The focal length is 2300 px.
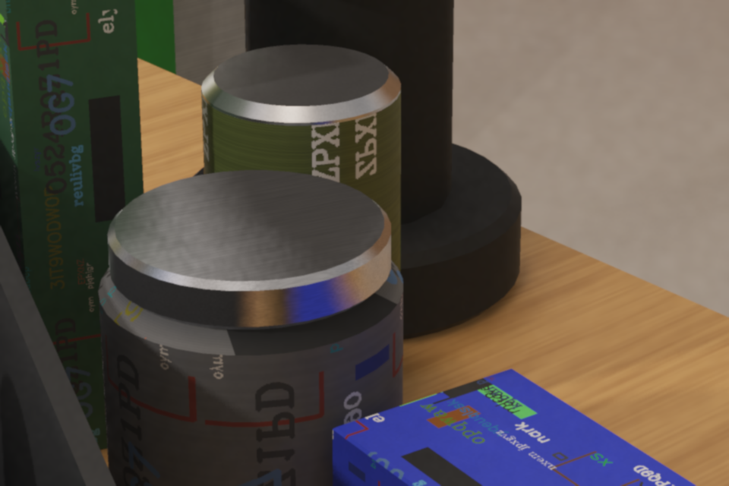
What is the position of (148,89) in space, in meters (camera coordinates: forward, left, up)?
(1.088, 0.102, 0.072)

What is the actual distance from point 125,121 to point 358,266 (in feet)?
0.417

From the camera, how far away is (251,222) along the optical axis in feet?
2.180

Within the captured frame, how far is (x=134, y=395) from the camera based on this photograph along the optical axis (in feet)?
2.144

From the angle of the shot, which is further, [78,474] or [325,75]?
[325,75]

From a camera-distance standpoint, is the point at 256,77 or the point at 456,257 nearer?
the point at 256,77

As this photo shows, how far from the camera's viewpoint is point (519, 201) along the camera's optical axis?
888mm

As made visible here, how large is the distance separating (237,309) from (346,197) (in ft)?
0.218

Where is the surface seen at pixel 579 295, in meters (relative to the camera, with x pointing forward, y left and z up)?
(0.887, -0.083, -0.020)

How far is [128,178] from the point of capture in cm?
74.2

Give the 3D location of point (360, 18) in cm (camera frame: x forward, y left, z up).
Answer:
(82.2, 0.1, 8.0)

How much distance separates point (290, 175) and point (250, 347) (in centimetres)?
8.0

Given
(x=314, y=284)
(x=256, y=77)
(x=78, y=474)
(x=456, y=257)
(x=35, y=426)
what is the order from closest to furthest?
(x=78, y=474) → (x=35, y=426) → (x=314, y=284) → (x=256, y=77) → (x=456, y=257)

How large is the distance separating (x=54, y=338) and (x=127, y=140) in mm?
71

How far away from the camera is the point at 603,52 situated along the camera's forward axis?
3.249 metres

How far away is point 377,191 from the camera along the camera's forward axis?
2.476ft

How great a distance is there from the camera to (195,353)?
0.635 m

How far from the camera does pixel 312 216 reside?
669mm

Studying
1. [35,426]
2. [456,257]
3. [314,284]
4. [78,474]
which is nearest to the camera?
[78,474]

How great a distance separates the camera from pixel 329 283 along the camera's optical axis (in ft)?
2.085

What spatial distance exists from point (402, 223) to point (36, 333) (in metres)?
0.287

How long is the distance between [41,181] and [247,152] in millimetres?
67
